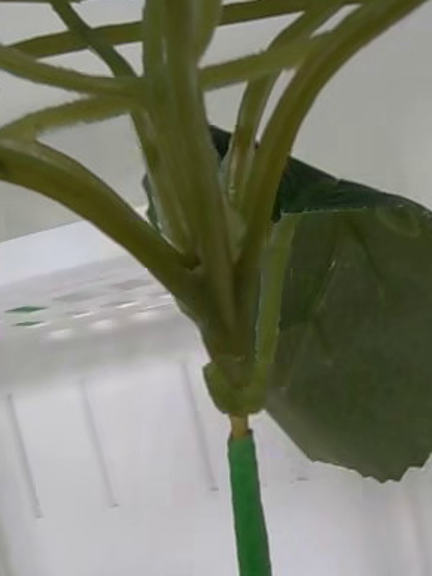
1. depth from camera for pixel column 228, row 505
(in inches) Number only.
12.0
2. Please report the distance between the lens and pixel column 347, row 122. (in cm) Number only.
29.8
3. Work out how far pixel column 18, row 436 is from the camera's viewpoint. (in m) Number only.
0.334
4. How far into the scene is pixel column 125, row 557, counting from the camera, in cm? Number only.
31.9
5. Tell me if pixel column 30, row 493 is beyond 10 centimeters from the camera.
Yes.
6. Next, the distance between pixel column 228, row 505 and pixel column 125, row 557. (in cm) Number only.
7.0
